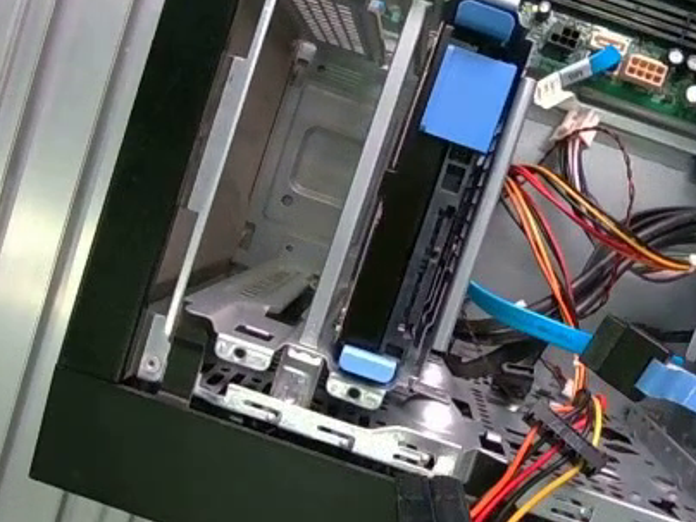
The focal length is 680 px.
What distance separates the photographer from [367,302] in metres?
0.20

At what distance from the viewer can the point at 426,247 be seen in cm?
20.3

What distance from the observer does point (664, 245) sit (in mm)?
292

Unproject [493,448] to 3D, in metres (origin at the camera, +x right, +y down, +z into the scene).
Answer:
(0.047, 0.061, 0.221)

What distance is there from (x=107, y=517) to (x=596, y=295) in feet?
0.95

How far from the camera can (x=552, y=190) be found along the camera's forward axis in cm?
28.0

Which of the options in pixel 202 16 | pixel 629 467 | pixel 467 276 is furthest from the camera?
pixel 629 467

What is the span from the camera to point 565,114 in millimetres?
330

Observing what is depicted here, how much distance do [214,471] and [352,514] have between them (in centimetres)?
4.0

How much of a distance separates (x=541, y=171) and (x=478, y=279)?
83 millimetres

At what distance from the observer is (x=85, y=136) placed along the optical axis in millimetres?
368

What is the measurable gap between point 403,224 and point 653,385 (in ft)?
0.28

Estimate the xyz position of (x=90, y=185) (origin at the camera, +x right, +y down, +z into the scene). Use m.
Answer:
(-0.137, -0.041, 0.370)

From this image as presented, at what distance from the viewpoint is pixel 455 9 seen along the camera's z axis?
0.629 feet

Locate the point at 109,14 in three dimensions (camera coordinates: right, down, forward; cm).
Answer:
(-12.5, -13.0, 36.0)

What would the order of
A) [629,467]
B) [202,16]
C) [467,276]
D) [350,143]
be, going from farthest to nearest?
[350,143] → [629,467] → [467,276] → [202,16]

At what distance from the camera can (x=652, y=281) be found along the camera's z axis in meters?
0.34

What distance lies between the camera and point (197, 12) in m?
0.18

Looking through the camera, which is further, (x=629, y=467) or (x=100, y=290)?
(x=629, y=467)

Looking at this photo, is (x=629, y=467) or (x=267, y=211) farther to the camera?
(x=267, y=211)

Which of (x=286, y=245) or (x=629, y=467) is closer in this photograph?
(x=629, y=467)

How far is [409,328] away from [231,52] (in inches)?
3.71

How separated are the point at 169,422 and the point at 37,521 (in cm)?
25.5
